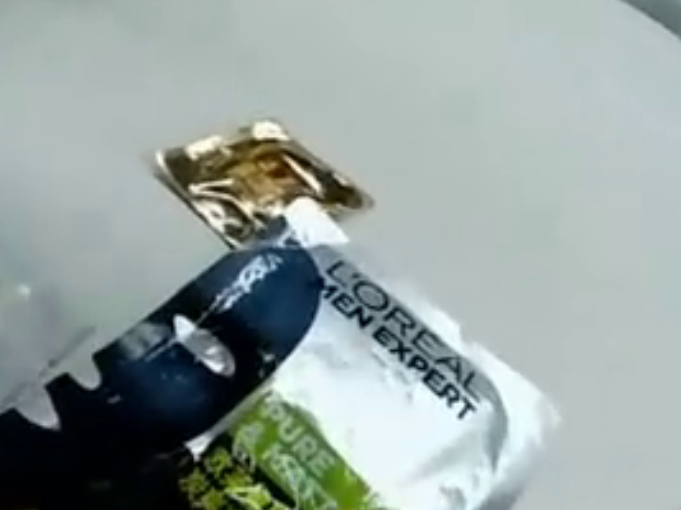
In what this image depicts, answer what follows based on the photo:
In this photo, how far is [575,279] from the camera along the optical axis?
0.706ft

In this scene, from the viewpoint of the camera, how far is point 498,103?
1.018 ft

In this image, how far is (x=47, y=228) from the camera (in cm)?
16.6

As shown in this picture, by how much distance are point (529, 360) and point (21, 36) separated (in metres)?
0.311

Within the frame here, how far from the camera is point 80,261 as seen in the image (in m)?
0.160

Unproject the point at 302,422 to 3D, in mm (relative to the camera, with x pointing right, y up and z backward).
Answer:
(-9, -44, -137)

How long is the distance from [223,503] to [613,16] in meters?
0.795

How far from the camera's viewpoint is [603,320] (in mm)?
204

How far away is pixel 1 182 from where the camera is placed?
0.580 ft

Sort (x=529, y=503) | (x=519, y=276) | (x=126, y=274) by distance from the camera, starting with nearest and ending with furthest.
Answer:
(x=529, y=503) < (x=126, y=274) < (x=519, y=276)

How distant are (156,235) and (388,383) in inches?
3.60

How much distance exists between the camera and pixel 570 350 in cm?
18.7

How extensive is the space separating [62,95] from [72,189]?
0.074 m

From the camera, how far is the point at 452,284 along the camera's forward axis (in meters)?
0.194

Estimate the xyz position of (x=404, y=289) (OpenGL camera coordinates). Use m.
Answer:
(0.021, -0.011, -0.178)

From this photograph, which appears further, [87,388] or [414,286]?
[414,286]

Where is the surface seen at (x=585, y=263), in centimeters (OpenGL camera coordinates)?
(11.2, -0.2, -22.5)

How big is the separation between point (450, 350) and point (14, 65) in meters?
0.255

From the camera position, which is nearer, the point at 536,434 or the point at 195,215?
the point at 536,434

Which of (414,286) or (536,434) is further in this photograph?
(414,286)

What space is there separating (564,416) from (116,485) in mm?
142

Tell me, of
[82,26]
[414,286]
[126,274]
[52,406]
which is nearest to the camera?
[52,406]

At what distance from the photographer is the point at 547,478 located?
148 mm
